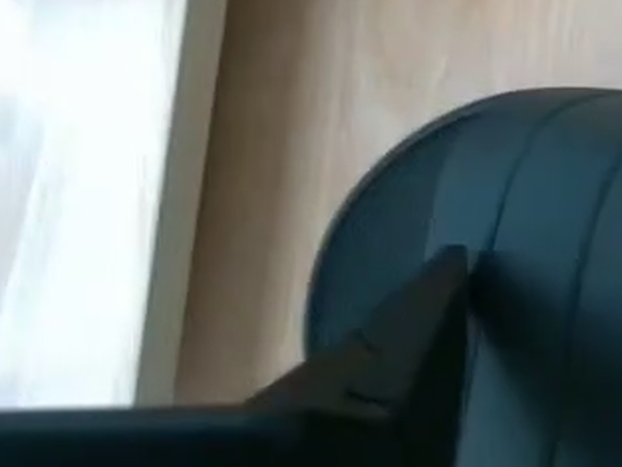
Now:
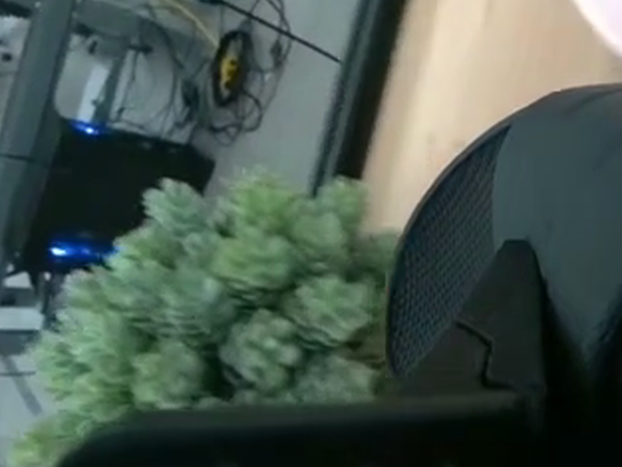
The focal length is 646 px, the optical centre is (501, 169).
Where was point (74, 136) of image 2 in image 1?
out of view
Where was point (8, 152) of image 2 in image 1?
out of view
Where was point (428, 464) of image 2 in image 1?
on the gripper
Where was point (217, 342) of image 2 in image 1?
out of view
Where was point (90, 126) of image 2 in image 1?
out of view
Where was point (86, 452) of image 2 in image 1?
on the gripper
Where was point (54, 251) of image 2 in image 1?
out of view
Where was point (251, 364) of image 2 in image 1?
out of view
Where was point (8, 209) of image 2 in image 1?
out of view
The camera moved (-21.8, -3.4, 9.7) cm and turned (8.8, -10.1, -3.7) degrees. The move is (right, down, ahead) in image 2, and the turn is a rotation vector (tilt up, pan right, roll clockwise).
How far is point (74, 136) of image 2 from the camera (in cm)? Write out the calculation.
Match in image 1: out of view, so can't triangulate
Depth ≈ 202.4 cm
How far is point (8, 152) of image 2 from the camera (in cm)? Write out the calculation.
Match in image 1: out of view, so can't triangulate
Depth ≈ 203.4 cm
